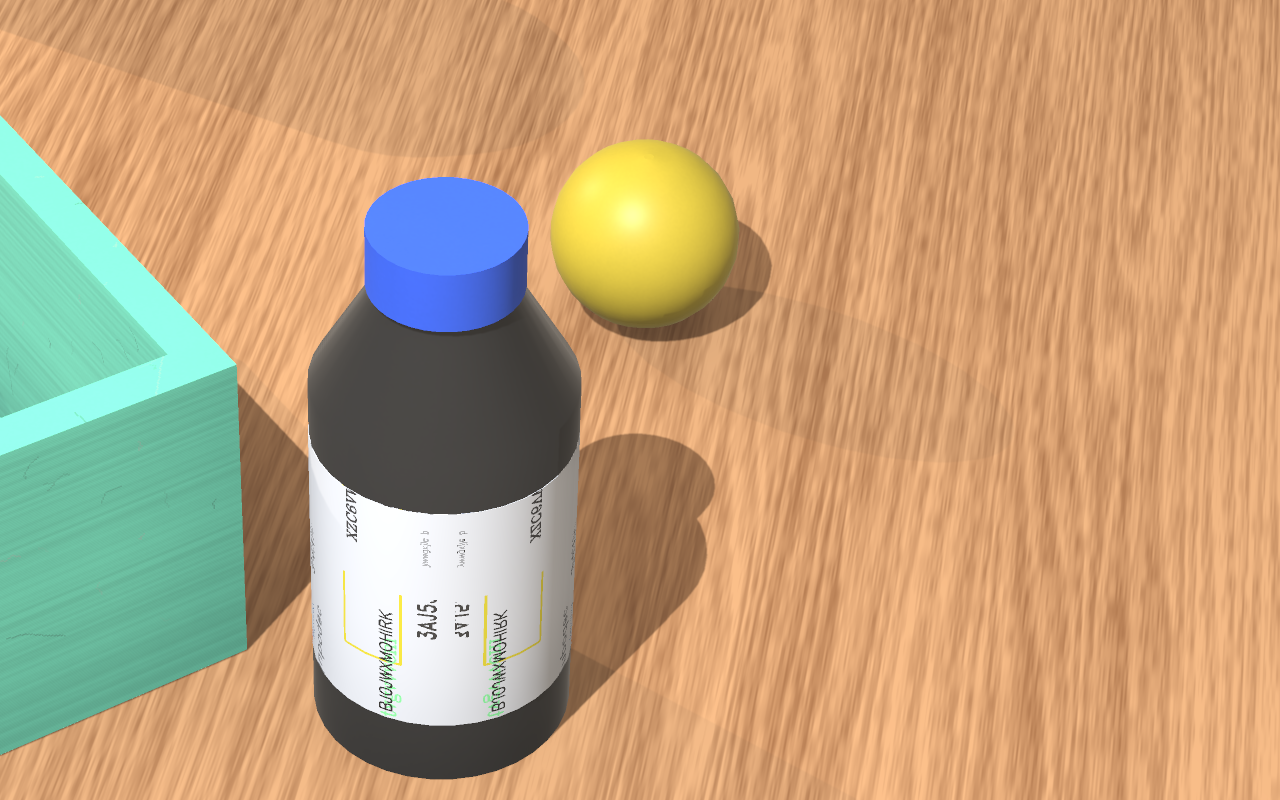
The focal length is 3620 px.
Q1. Camera-to-ball at (644,233) range? Report lengths in centimeters.
A1. Approx. 79.9cm

Q2. Depth to the bottle at (443,493), please. Report lengths in centimeters.
A2. Approx. 66.7cm

Q3. I'd like to know the distance between the bottle at (443,493) and the ball at (644,233). Report lengths in centimeters.
A3. Approx. 14.7cm

Q4. Camera-to-surface at (299,490) range? Report lengths in centimeters.
A4. Approx. 78.0cm

Q5. Tell me how far it is between the surface at (224,355) and the surface at (33,154). Report lengths in centimeters.
A5. Approx. 7.8cm

Q6. distance from camera to the surface at (541,318)? Report lengths in centimeters.
A6. Approx. 67.5cm

Q7. How far away does the surface at (224,355) sit from the point where this was shot? Report lengths in centimeters.
A7. Approx. 69.5cm

Q8. depth of the surface at (117,314)
Report lengths in centimeters.
A8. Approx. 70.9cm

